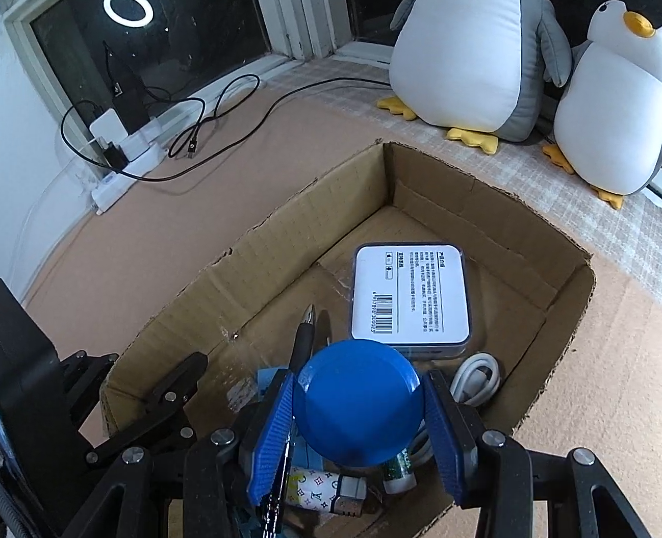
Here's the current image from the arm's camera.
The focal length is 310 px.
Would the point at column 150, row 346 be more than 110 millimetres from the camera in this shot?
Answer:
Yes
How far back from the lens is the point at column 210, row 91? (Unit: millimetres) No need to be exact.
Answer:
464 millimetres
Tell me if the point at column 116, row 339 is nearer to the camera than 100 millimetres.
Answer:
No
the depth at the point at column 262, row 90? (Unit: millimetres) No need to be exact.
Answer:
459 millimetres
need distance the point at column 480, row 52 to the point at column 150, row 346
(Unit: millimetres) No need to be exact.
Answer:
359 millimetres
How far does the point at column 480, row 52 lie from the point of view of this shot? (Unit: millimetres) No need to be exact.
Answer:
220 millimetres
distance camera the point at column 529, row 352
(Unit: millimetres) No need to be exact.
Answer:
159 millimetres
